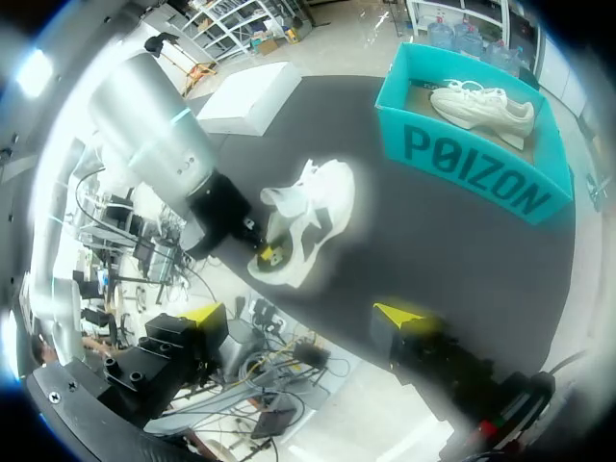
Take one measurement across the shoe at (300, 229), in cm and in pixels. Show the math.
Real span ≈ 24.5 cm
Edge pixels: (291, 285), (313, 163)
Apparent span = √((313 − 291)² + (285 − 163)²) = 124 px
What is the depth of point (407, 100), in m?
0.392
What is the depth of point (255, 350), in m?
1.075
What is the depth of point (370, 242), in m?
0.385
